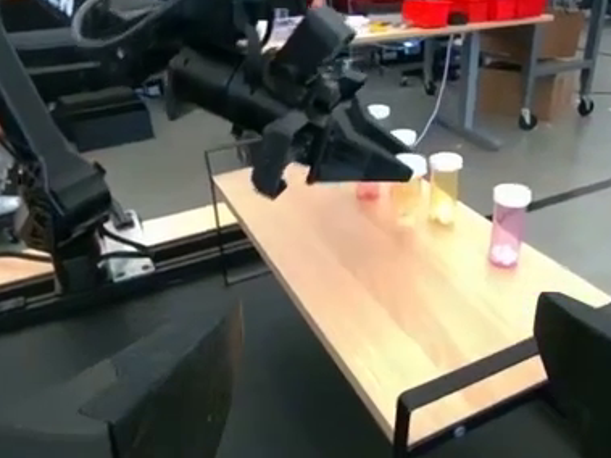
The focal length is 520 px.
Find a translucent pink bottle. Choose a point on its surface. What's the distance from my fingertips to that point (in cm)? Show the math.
Where the fingertips would meet: pixel (388, 312), depth ≈ 10.9 cm
Translucent pink bottle: pixel (513, 195), depth ≈ 38.5 cm
Forward = object depth - fingertip depth = 38.5 - 10.9 = 27.6 cm
Right of the fingertips ≈ 12.0 cm
Down from the fingertips ≈ -3.9 cm
Distance = √(forward² + right² + down²) = √(27.6² + 12.0² + (-3.9)²) = 30.3 cm
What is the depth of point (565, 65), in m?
3.419
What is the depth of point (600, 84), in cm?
442.4
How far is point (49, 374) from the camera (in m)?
0.520
